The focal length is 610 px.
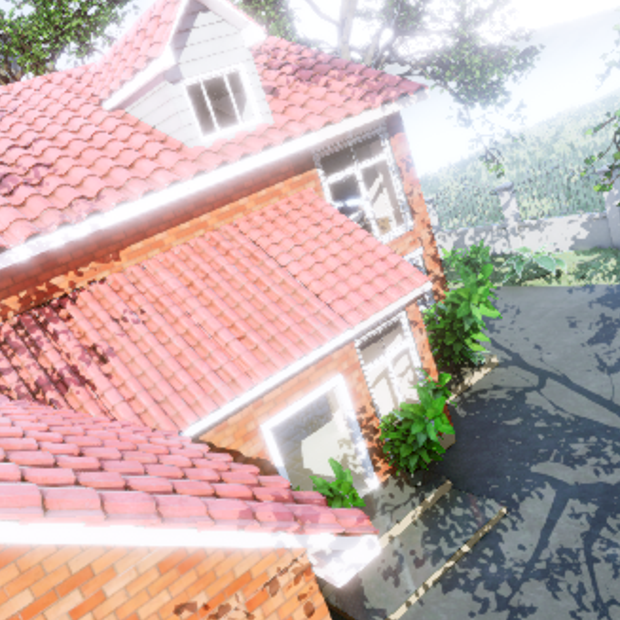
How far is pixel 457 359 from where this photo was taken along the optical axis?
13408 millimetres

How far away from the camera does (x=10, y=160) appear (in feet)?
33.9

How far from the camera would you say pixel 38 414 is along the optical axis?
6848 millimetres

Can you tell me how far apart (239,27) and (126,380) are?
691cm

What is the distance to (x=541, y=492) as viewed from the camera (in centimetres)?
1002

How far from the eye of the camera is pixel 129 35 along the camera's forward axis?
1183 centimetres

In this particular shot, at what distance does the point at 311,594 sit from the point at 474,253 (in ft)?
53.7

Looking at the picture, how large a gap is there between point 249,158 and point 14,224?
4.19m

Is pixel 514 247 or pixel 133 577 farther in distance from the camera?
pixel 514 247

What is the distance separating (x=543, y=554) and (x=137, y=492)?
6.81m

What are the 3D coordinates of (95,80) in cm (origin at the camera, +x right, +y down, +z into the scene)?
(-480, -509, 1318)

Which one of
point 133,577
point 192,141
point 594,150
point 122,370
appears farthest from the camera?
point 594,150

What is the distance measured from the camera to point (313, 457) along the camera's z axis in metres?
12.4

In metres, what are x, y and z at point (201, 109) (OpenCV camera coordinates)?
(-3.46, -6.27, 18.91)

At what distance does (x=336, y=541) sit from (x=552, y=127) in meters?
48.5

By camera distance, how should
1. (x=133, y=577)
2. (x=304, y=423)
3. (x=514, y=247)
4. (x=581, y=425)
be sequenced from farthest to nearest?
(x=514, y=247) > (x=304, y=423) > (x=581, y=425) > (x=133, y=577)

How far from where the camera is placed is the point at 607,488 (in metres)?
9.69

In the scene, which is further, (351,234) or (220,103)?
(220,103)

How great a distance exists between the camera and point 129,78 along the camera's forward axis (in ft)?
36.1

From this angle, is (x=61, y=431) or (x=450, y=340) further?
(x=450, y=340)

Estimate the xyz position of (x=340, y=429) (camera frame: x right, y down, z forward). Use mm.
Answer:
(583, 2563, 13076)

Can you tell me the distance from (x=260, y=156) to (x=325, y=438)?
6012mm

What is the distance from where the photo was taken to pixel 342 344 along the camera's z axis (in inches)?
404
